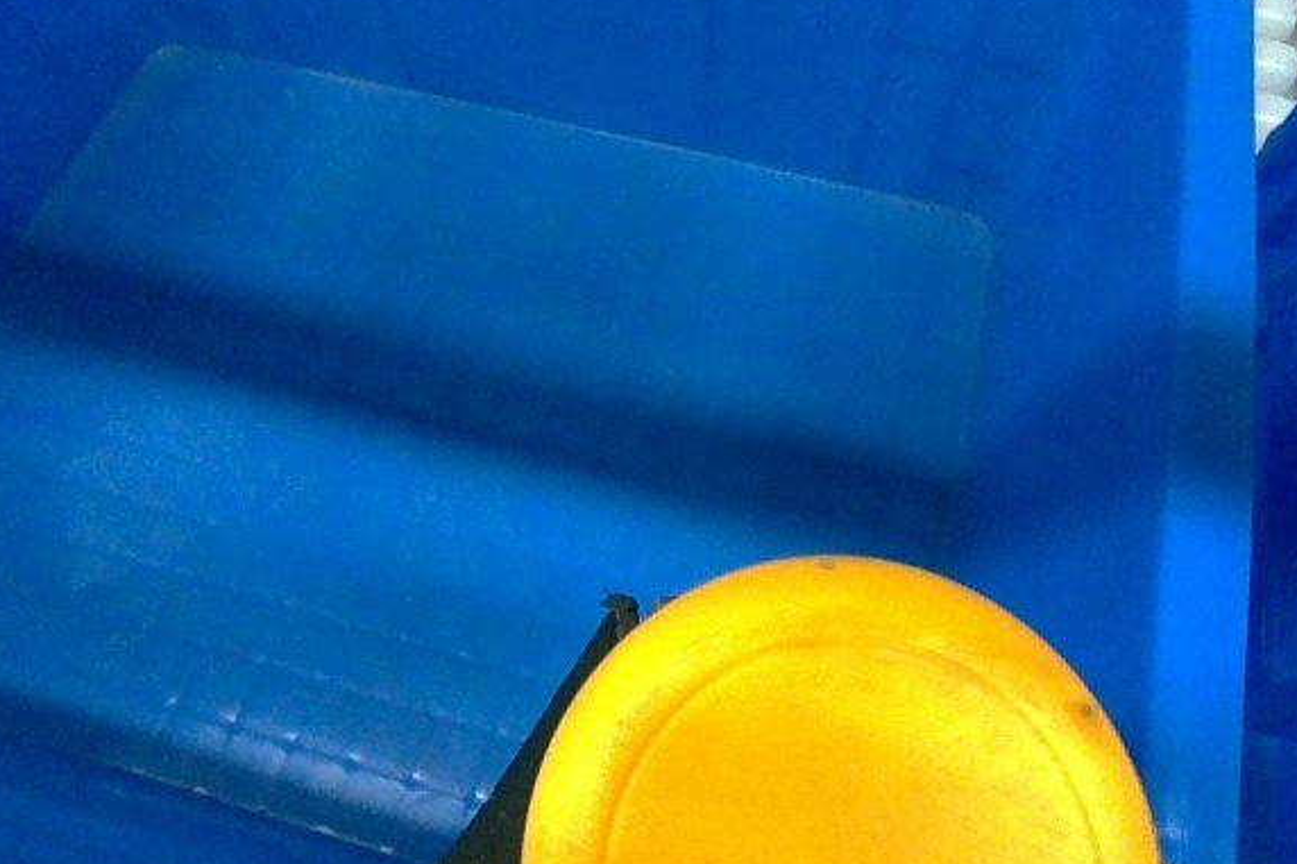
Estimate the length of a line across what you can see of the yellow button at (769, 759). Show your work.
Physical size ≈ 4.0 cm
Edge pixels: (543, 759), (1130, 759)
Size in the image = 1130 - 543 = 587 px
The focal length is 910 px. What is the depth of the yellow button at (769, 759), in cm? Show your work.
Depth = focal length * physical size / size in the image = 910 * 4.0 / 587 = 6.2 cm
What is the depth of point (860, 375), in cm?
35.6
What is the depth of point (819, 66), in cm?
33.2
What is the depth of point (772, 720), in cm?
6.1
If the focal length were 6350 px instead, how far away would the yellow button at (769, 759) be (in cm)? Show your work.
Depth = focal length * physical size / size in the image = 6350 * 4.0 / 587 = 43.3 cm
